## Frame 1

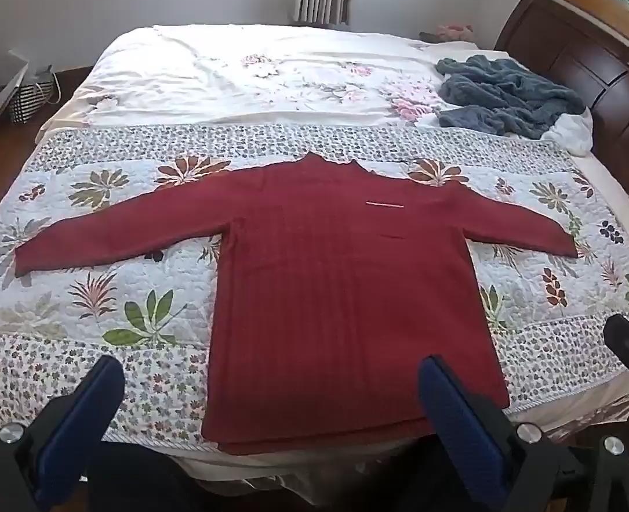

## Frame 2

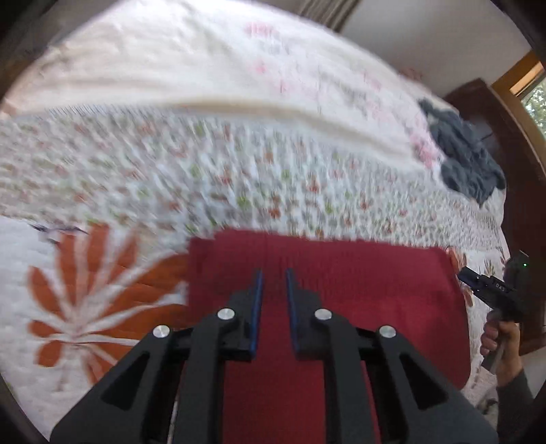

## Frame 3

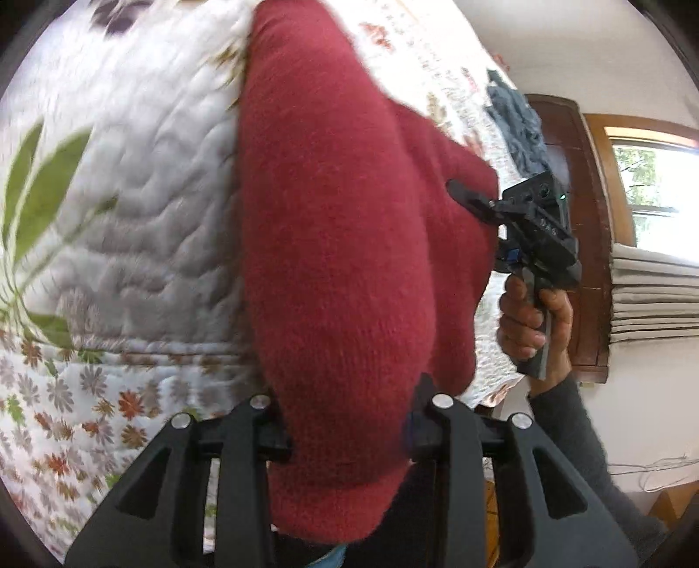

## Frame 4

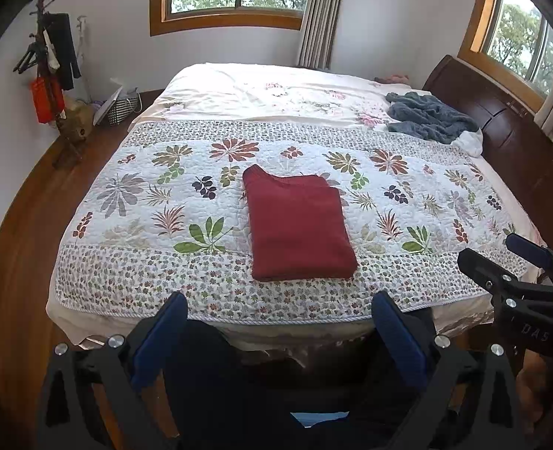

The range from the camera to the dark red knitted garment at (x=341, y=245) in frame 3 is 91 mm.
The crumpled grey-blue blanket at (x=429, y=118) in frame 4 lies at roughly 1022 mm from the camera.
